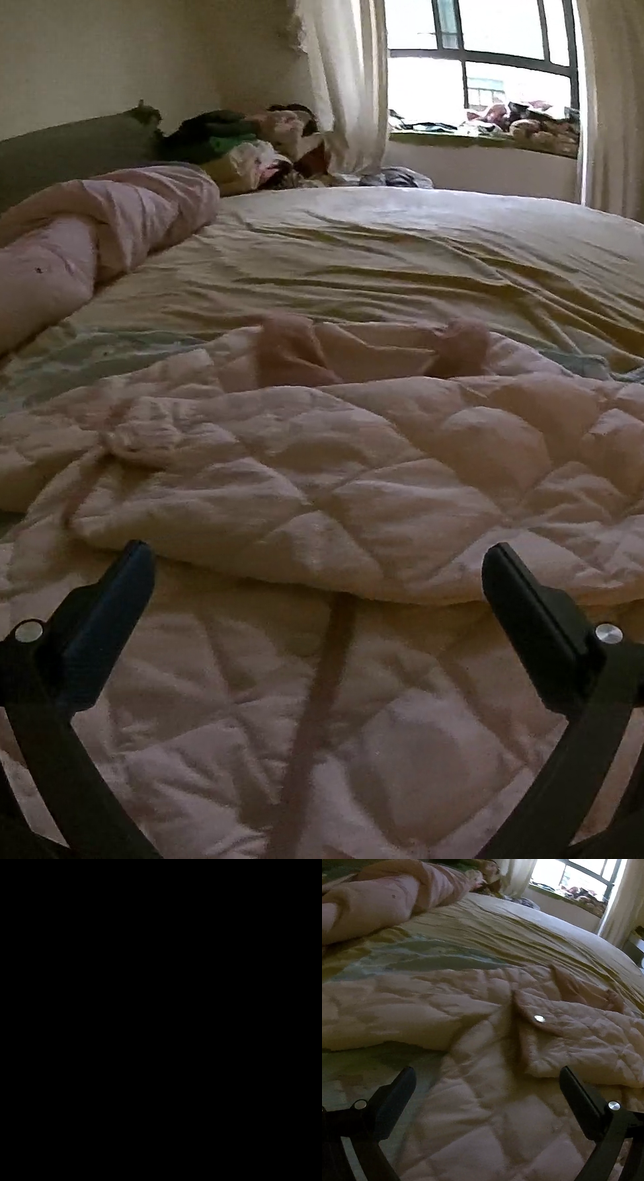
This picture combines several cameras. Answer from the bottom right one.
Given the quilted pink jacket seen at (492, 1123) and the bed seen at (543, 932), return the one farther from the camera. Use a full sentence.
Comparing the quilted pink jacket seen at (492, 1123) with the bed seen at (543, 932), the object at greater depth is the bed.

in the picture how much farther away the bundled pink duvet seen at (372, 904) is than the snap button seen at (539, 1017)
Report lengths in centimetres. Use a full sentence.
Along the optical axis, the bundled pink duvet seen at (372, 904) lies beyond the snap button seen at (539, 1017) by 15.1 centimeters.

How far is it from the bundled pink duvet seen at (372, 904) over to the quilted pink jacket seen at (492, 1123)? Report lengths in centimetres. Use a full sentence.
A straight line from the bundled pink duvet seen at (372, 904) to the quilted pink jacket seen at (492, 1123) would be 64.2 centimeters long.

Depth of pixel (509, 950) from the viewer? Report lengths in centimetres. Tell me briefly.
Along the camera's viewing axis, pixel (509, 950) is 50.3 centimeters out.

